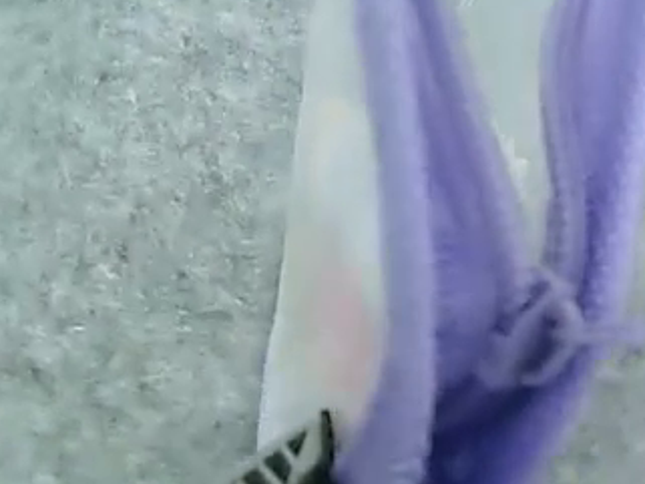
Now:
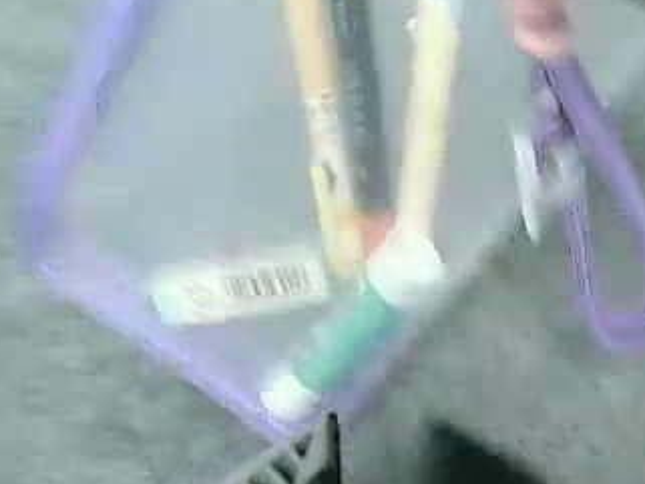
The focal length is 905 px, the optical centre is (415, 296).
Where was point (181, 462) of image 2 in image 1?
[100, 403]
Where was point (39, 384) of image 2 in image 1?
out of view
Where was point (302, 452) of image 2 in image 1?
on the gripper
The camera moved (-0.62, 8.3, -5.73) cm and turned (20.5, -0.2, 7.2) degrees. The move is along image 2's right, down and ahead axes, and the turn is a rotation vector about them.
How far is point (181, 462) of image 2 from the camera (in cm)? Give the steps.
In image 1: (100, 403)
Lens distortion: small
Without the rotation = (100, 403) rotated by (-20.5, 0.2, -7.2) degrees = (104, 807)
Parallax in y = 807 − 462 = 345 px
Pixels from centre = 807 − 296 = 511 px
Depth = (focal length × move down − pixels from centre × move ahead) / parallax = (905 × 8.3 − 511 × (-5.73)) / 345 = (7511.5 − (-2928.03)) / 345 = 10439.53 / 345 = 30.3 cm
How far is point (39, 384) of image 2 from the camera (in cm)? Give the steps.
In image 1: out of view, so can't triangulate
Depth by eye ≈ 31.2 cm
